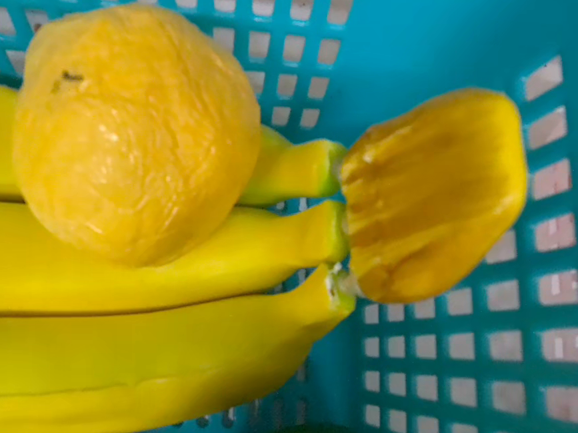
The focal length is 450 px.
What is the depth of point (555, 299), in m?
0.090
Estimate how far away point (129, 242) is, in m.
0.092
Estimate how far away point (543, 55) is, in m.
0.096
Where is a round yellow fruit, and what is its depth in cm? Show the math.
Position in the image: (136, 131)
Opposite edges: (16, 111), (257, 159)
Size in pixels = √((257 - 16)² + (159 - 111)²) = 246 px
Actual size ≈ 5.0 cm
Depth = focal length × actual size / size in pixels = 450 × 5.0 / 246 = 9.1 cm
